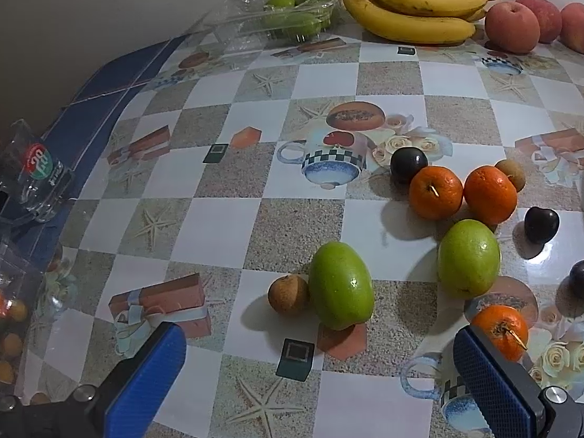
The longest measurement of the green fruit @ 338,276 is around 5.0 centimeters.
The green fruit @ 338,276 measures 3.4 centimeters across.
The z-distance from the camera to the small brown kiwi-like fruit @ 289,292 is 18.6 centimeters.
